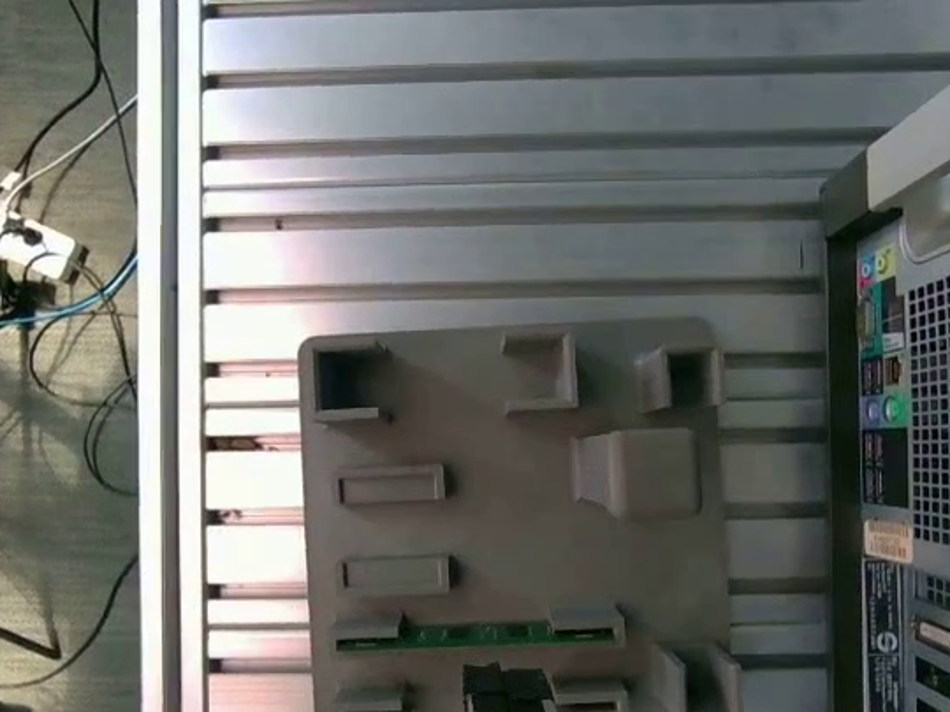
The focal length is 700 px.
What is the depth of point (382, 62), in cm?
37.7
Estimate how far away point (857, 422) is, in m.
0.35
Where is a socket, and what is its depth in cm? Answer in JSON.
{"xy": [23, 247], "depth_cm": 120.6}
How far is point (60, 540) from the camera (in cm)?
122.5
